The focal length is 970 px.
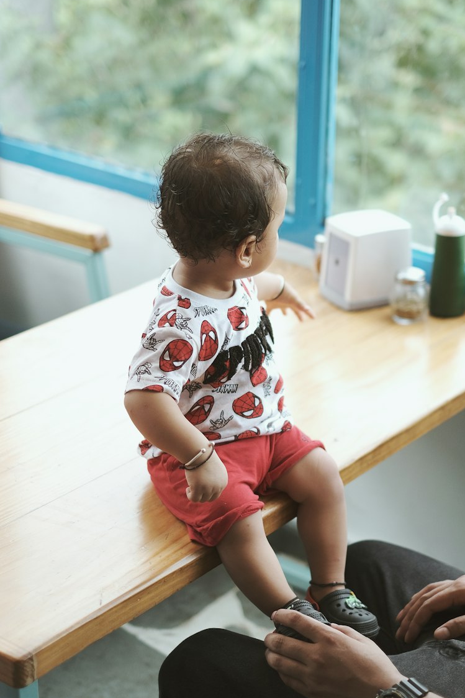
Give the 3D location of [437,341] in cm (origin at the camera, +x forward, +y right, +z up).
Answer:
(183, 39, 1)

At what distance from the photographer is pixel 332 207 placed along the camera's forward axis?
2162 mm

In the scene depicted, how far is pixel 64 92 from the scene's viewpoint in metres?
2.61

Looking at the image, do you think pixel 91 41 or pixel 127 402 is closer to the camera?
pixel 127 402

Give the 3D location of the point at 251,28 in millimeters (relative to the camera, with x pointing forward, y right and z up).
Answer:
(2227, 43, 736)

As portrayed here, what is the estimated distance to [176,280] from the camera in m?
1.33

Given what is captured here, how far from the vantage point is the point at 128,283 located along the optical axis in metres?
2.55

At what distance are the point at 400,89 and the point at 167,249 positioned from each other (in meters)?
0.71

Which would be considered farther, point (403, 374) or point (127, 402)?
point (403, 374)

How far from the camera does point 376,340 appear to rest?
1826 millimetres

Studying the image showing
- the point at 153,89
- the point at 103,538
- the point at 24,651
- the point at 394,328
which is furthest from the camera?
the point at 153,89

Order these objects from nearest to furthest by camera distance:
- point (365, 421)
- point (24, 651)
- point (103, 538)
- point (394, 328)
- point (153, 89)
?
point (24, 651), point (103, 538), point (365, 421), point (394, 328), point (153, 89)

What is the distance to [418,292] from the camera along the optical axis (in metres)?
1.90

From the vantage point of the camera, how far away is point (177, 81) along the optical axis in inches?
95.4

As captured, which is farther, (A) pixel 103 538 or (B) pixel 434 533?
(B) pixel 434 533

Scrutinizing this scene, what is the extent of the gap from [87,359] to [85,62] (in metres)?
1.15

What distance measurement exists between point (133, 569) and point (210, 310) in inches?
13.8

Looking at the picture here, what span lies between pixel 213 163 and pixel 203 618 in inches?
47.0

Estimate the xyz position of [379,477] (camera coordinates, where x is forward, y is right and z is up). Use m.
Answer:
(2.20, 0.33, -0.29)

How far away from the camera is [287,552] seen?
2.35m

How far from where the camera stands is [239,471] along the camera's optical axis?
132 cm

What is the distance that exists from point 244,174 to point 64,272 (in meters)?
1.50

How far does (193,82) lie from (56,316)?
78cm
